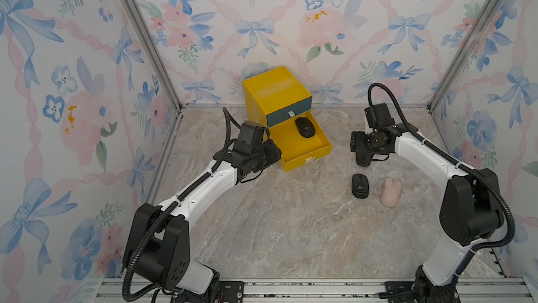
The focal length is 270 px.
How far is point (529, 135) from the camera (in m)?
0.776
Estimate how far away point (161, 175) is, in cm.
103.4
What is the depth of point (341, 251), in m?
0.839
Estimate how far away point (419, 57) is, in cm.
107.5
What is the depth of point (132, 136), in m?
0.914
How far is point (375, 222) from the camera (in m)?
0.903
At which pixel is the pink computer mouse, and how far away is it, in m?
(390, 192), 0.942 m
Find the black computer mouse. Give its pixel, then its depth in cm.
(360, 182), 96.7 cm
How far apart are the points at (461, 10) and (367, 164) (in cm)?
63.1
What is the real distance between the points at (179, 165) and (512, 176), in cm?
114.0
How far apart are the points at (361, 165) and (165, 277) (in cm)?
77.5
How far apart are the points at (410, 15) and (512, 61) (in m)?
0.348
